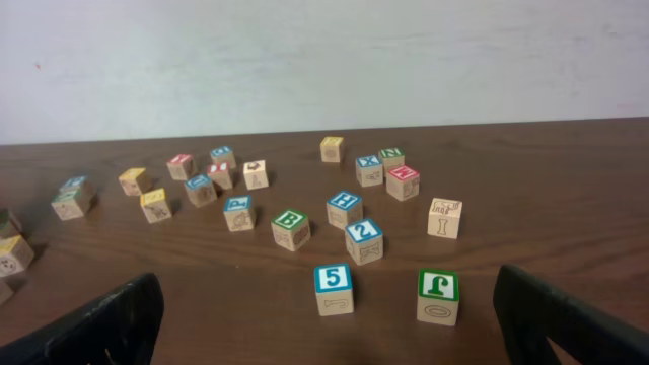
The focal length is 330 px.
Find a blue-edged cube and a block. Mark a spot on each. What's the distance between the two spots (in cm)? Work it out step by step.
Blue-edged cube: at (346, 203), depth ≈ 36.2 cm
Block: at (335, 294), depth ≈ 26.6 cm
Offset in the image plane ≈ 6.9 cm
Depth offset = 36.2 - 26.6 = 9.6 cm
Distance = sqrt(offset in the image plane^2 + depth offset^2) = sqrt(6.9^2 + 9.6^2) = 11.8 cm
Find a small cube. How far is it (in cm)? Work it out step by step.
Position in the image: (444, 213)
Edge pixels: (442, 237), (447, 200)
Size in pixels = sqrt((447 - 442)^2 + (237 - 200)^2) = 37 px
True size ≈ 3.9 cm
Distance = focal length * true size / size in pixels = 330 * 3.9 / 37 = 34.8 cm
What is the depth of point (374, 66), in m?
0.55
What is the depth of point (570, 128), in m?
0.53
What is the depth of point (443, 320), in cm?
25.8
